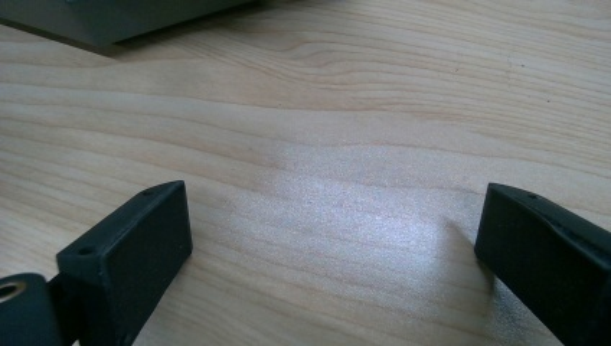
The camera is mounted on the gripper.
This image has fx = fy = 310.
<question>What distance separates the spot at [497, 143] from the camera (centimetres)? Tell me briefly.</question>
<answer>9.2cm.</answer>
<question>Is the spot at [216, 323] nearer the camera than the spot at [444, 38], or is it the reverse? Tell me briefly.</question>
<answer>The spot at [216, 323] is the nearer one.</answer>
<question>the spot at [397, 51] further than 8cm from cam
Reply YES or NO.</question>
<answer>YES</answer>
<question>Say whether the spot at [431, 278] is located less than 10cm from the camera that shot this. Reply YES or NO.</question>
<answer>YES</answer>
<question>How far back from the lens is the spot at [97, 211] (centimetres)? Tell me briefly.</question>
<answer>It's 8.1cm away.</answer>
